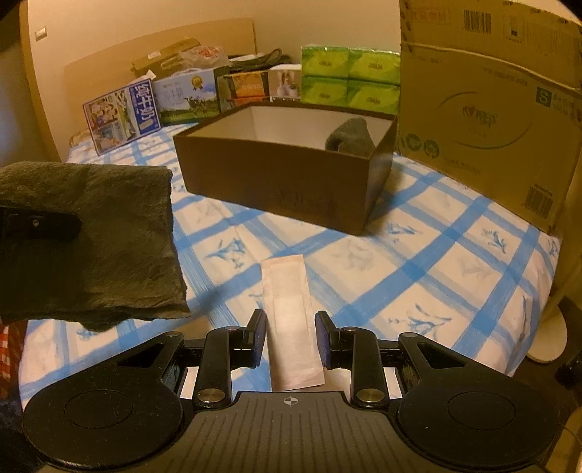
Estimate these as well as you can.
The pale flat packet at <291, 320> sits 6 in from the camera.
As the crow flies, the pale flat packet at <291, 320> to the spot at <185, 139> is 15 in.
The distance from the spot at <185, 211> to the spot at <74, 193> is 11 in.
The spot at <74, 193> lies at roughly 6 in from the camera.
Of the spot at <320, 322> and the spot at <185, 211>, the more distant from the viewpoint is the spot at <185, 211>.
